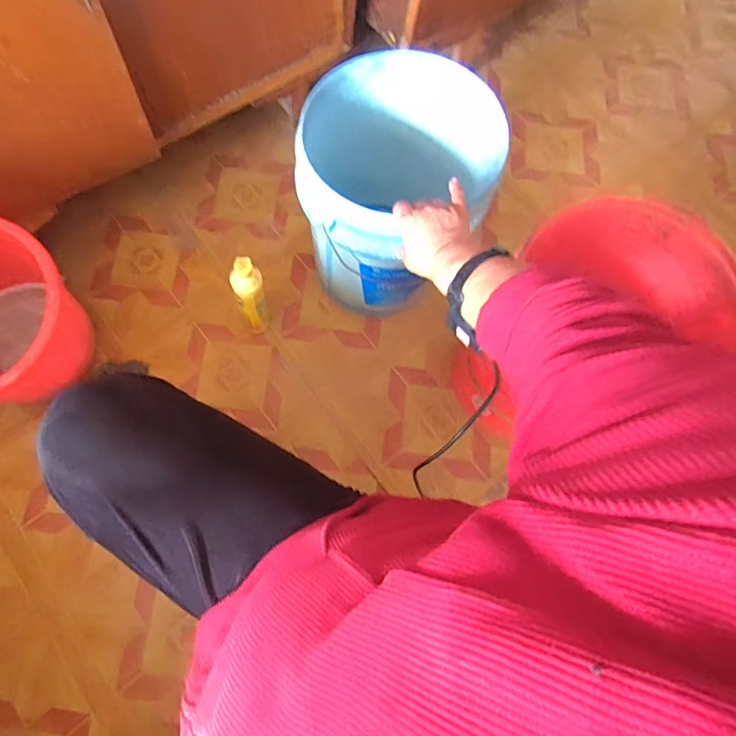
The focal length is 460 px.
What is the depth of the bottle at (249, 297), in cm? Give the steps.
Edge pixels: (234, 259), (265, 323)
Real span ≈ 14.0 cm
Span in pixels = sqrt((265 - 234)^2 + (323 - 259)^2) = 71 px
Distance from the camera = focal length * real span / span in pixels = 460 * 14.0 / 71 = 90.7 cm
